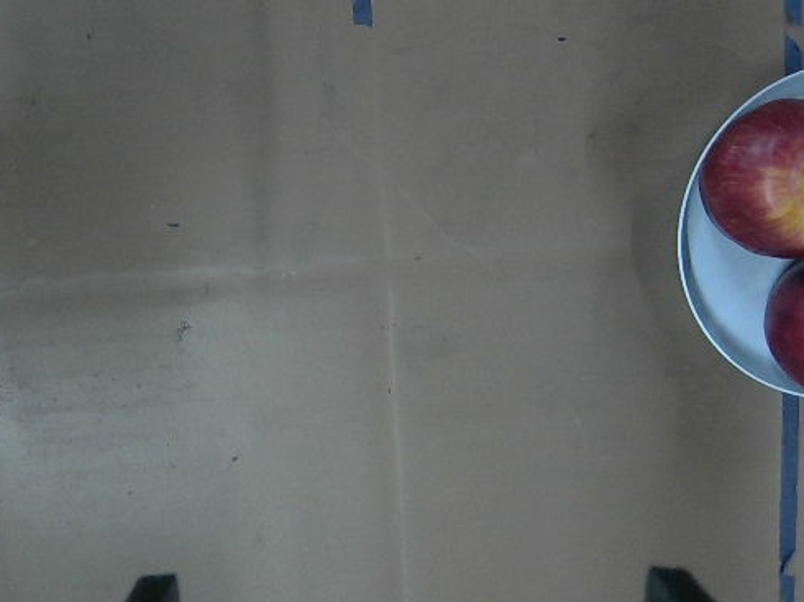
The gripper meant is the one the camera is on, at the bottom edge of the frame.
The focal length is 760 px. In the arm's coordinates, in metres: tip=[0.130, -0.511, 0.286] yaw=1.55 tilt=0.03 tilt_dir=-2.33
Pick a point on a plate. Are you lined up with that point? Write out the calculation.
Plate: at (729, 281)
Spot straight below the gripper: (384, 378)
Error right in the picture ≈ 0.195 m
Error up in the picture ≈ 0.053 m
Picture right, in the arm's axes = (cos(yaw), sin(yaw)) = (cos(1.55), sin(1.55)) = (0.021, 1.000)
Picture up, in the arm's axes = (-sin(yaw), cos(yaw)) = (-1.000, 0.021)
Move = error right · picture right + error up · picture up = 0.195 · (0.021, 1.000) + 0.053 · (-1.000, 0.021) = (-0.049, 0.196) m
Target = tip + move = (0.130, -0.511) + (-0.049, 0.196) = (0.081, -0.315) m
Distance to move = √((-0.049)² + 0.196²) = 0.202 m
Lined up (within 0.02 m)? 0.202 ≥ 0.02, so no
